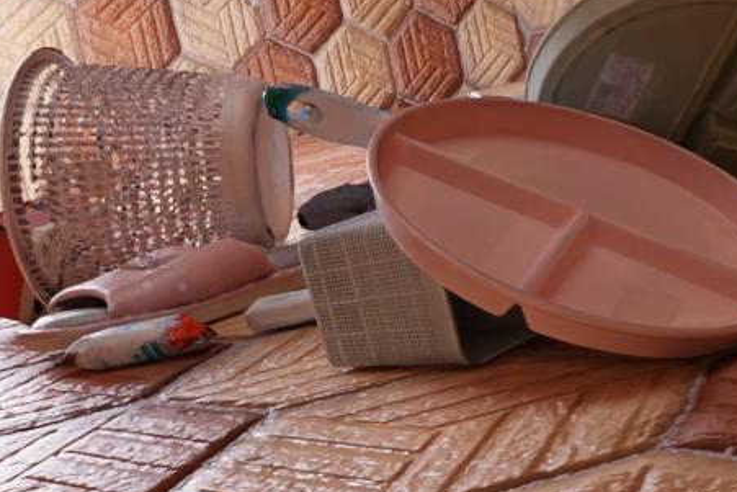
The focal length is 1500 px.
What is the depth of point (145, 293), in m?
1.11
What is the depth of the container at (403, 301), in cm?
83.4
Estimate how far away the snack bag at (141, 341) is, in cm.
99.1
